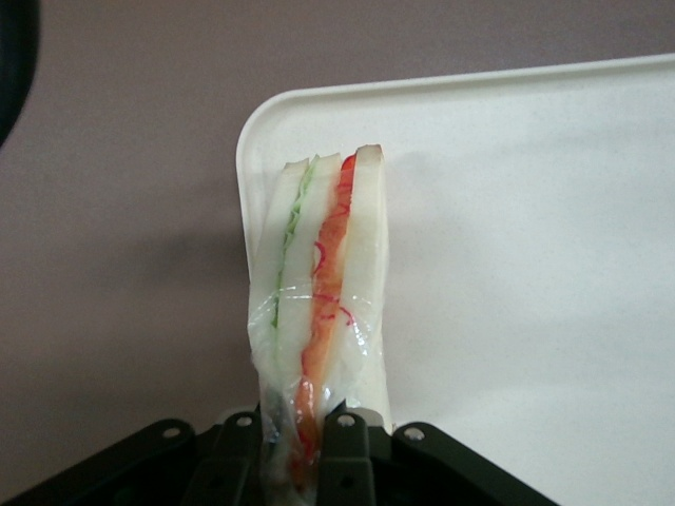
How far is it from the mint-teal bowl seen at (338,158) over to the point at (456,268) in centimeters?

not in frame

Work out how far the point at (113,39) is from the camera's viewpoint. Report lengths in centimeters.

roughly 21.0 centimeters

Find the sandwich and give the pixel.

(328,286)

